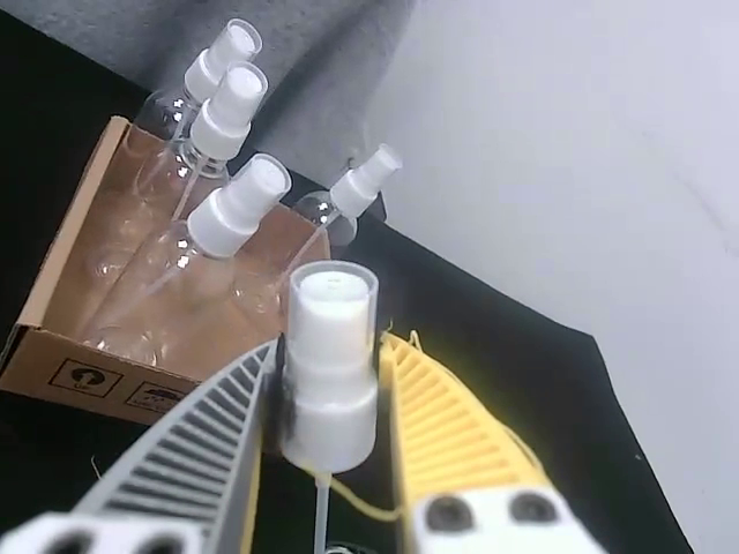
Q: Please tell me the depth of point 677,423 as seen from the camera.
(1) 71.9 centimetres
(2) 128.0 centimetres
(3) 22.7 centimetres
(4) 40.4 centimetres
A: 1
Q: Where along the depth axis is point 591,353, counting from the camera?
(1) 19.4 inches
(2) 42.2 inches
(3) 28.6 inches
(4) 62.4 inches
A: 3
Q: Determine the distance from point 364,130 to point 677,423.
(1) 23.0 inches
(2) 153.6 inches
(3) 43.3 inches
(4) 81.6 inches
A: 1
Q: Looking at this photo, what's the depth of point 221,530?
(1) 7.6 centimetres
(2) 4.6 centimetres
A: 1
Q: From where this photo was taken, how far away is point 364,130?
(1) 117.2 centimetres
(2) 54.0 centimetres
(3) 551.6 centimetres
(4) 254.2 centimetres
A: 2
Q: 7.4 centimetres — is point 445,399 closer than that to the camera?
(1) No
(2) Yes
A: 1
